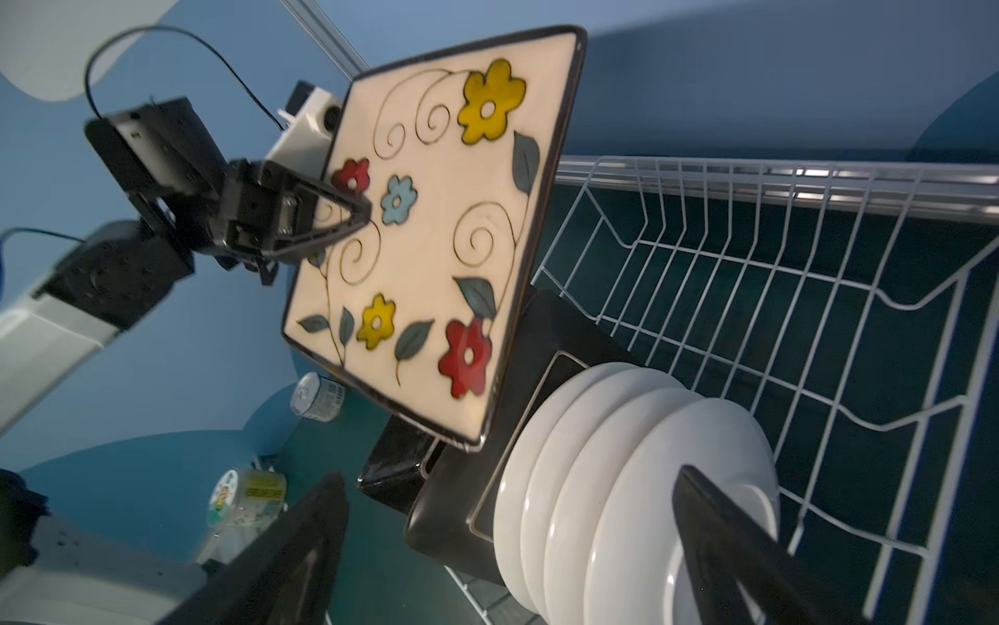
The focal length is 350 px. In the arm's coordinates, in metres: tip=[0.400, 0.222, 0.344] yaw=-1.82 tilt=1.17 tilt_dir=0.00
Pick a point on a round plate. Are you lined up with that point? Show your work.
Round plate: pixel (536, 433)
Spot straight below the gripper: (633, 523)
Offset right in the image ≈ -0.055 m
Offset up in the image ≈ 0.054 m
Image right, in the arm's axes = (cos(yaw), sin(yaw)) = (cos(-1.82), sin(-1.82)) = (-0.247, -0.969)
Image up, in the arm's axes = (-sin(yaw), cos(yaw)) = (0.969, -0.247)
Move = offset right * image right + offset up * image up = -0.055 * (-0.247, -0.969) + 0.054 * (0.969, -0.247) = (0.066, 0.040) m
Goal = tip + move = (0.400, 0.222) + (0.066, 0.040) = (0.466, 0.262) m
Length of the move = sqrt(0.066^2 + 0.040^2) = 0.077 m
Lined up (within 0.02 m)? 0.077 >= 0.02, so no
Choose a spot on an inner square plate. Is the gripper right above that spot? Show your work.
Inner square plate: pixel (404, 307)
Spot straight below the gripper: (633, 523)
Offset right in the image ≈ -0.092 m
Offset up in the image ≈ 0.107 m
Image right, in the arm's axes = (cos(yaw), sin(yaw)) = (cos(-1.82), sin(-1.82)) = (-0.247, -0.969)
Image up, in the arm's axes = (-sin(yaw), cos(yaw)) = (0.969, -0.247)
Move = offset right * image right + offset up * image up = -0.092 * (-0.247, -0.969) + 0.107 * (0.969, -0.247) = (0.126, 0.063) m
Goal = tip + move = (0.400, 0.222) + (0.126, 0.063) = (0.526, 0.285) m
Length of the move = sqrt(0.126^2 + 0.063^2) = 0.141 m
Lined up (within 0.02 m)? 0.141 >= 0.02, so no
